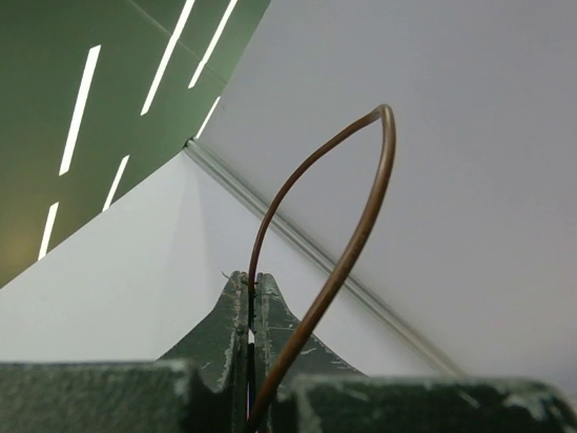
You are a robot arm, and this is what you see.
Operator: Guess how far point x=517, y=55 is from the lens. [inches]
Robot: Somewhere near 27.3 in.
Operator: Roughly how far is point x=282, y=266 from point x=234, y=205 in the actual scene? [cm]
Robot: Looks like 17.7 cm.
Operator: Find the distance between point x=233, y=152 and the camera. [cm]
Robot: Estimated at 101.6 cm.
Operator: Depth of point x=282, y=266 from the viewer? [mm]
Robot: It's roughly 994 mm from the lens.
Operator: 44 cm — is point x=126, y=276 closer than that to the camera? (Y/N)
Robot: N
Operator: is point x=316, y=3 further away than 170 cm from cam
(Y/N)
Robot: N
